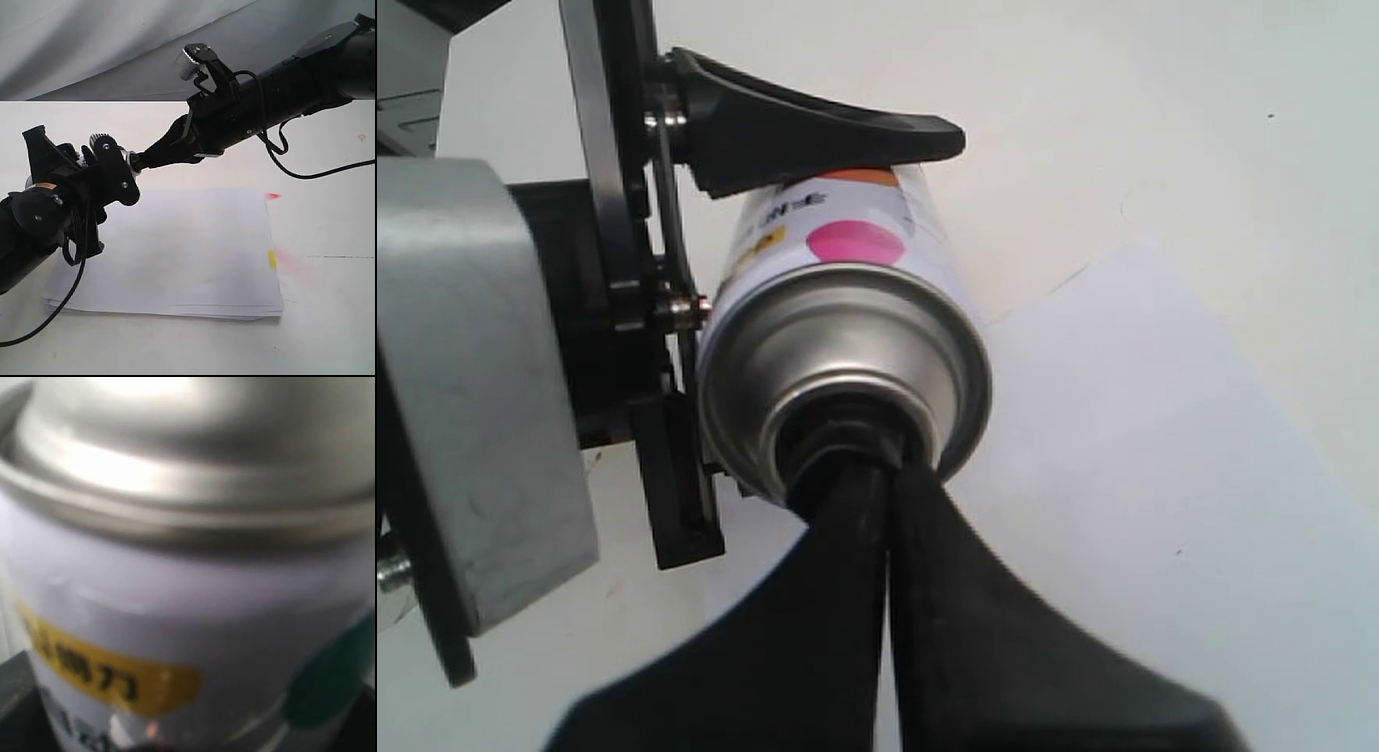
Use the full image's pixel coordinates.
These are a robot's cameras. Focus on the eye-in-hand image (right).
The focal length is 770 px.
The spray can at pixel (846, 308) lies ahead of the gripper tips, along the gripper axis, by 3 cm.
